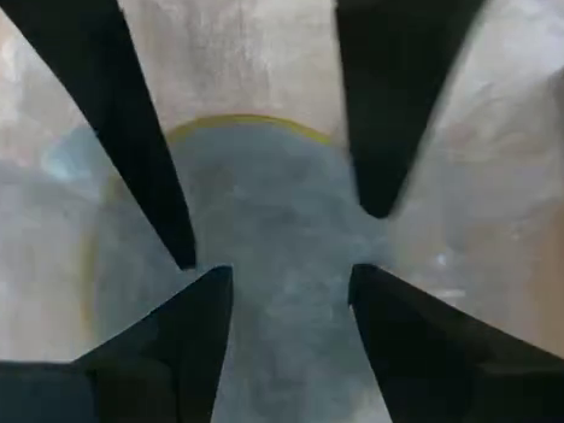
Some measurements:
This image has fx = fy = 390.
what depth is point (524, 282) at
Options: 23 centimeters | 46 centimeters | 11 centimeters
23 centimeters

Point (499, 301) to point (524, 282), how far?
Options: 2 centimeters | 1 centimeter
2 centimeters

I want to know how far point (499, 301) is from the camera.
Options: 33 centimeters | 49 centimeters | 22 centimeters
22 centimeters

